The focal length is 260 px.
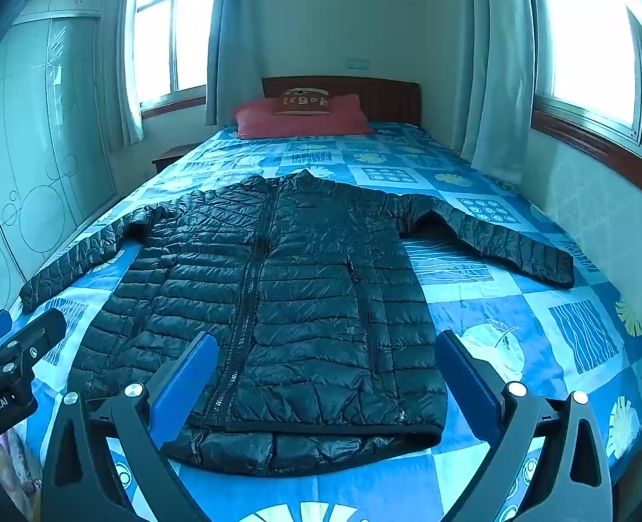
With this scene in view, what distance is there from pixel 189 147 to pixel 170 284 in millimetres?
1733

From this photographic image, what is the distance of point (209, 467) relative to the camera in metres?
0.166

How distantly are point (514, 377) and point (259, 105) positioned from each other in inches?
67.93

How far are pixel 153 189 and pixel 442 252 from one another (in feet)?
2.953

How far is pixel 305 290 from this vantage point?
13.17 inches

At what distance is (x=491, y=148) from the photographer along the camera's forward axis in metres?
0.667

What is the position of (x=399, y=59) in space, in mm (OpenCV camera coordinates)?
(546, -1431, 1396)

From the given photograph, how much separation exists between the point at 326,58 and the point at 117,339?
1.929 m

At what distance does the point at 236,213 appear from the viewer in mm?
521

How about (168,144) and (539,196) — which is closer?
(539,196)

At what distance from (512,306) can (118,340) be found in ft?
1.892

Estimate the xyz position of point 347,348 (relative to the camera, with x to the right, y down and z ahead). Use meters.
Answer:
(0.027, 0.092, 0.263)

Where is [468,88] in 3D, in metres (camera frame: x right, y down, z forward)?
(0.586, -0.694, 0.754)

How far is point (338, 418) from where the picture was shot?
7.96 inches

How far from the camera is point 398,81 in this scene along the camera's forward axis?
58.02 inches

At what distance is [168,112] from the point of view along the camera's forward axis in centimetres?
156.7

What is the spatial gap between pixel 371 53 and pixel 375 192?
5.082 ft

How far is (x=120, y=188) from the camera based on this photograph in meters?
1.880

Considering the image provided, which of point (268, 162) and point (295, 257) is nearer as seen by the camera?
point (295, 257)

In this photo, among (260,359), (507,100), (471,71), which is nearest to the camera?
(260,359)

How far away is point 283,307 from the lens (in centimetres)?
31.3

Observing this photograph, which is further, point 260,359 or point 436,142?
point 436,142

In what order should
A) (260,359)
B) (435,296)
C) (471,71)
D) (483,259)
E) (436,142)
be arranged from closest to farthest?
(260,359) < (435,296) < (483,259) < (471,71) < (436,142)
